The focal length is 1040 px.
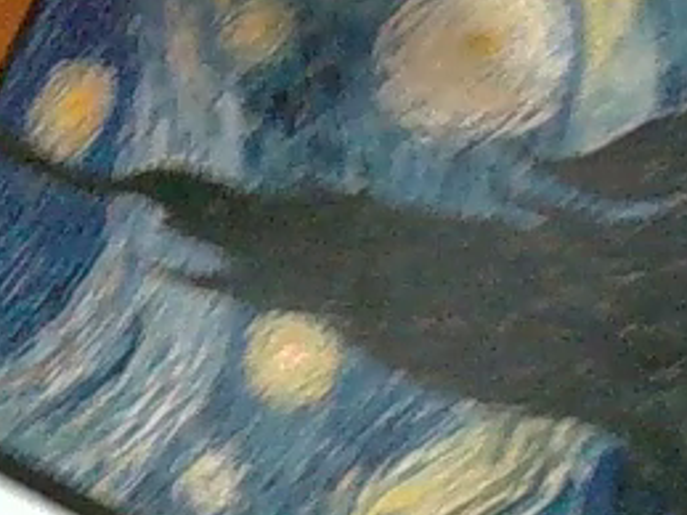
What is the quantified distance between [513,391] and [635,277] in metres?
0.022

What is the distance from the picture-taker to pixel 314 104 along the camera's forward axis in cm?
16.1

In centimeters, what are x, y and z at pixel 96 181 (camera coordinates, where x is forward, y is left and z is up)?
(17.8, 4.0, 1.3)

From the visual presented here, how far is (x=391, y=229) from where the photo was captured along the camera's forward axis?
150 millimetres

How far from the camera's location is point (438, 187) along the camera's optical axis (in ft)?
0.487

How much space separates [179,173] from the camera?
0.169 meters

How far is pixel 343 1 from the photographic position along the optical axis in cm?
16.2

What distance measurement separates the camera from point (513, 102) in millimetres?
146

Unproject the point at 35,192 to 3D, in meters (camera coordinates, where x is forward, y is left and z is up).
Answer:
(0.183, 0.051, 0.011)

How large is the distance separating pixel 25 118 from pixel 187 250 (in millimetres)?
45

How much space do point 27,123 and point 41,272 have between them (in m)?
0.028

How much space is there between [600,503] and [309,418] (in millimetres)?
43

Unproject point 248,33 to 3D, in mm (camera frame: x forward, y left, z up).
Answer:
(169, 15, 37)

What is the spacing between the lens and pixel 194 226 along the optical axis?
6.51 inches

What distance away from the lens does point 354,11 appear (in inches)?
6.34

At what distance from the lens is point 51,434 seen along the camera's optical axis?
17.0cm
